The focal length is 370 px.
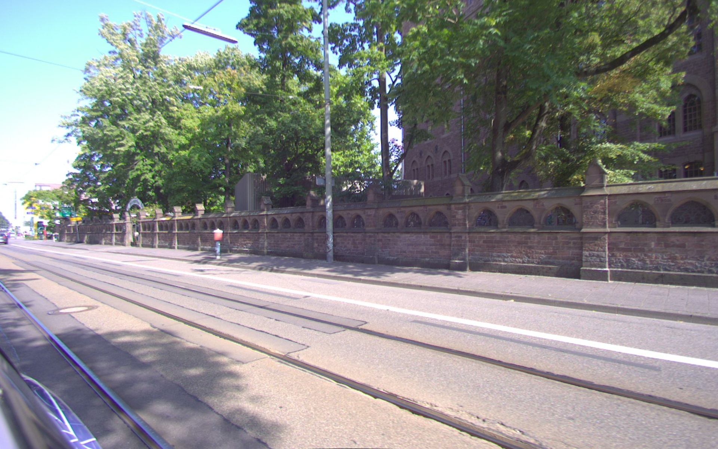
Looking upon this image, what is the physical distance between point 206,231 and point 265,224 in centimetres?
634

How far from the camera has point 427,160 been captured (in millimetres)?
38466

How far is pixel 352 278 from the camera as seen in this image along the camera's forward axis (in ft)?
35.7

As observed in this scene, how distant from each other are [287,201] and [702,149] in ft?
73.1

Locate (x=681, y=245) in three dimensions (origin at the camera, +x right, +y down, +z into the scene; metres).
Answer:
(6.96, 0.46, 7.92)

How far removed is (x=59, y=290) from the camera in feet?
30.3

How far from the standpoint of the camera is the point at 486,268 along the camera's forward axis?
10750mm

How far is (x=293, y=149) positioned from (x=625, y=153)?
16.1 metres

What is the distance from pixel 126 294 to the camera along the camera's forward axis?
8.62 m

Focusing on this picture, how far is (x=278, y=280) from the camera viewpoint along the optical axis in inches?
438

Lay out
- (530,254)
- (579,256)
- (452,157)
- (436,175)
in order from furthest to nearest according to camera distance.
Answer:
(436,175)
(452,157)
(530,254)
(579,256)

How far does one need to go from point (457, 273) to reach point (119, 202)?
49.5m

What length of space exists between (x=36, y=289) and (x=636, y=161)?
2179 centimetres

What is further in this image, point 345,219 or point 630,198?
point 345,219

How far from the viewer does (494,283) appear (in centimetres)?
891

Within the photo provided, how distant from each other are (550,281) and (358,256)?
22.7 feet

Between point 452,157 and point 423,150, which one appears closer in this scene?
point 452,157

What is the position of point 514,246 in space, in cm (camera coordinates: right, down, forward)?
(440, 62, 1022)

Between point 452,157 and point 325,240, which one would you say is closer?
point 325,240

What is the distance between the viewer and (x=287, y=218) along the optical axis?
1731cm

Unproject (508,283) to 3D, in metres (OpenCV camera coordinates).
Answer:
(3.68, 1.39, 8.88)

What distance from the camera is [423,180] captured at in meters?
39.1

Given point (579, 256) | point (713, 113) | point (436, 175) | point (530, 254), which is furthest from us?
point (436, 175)
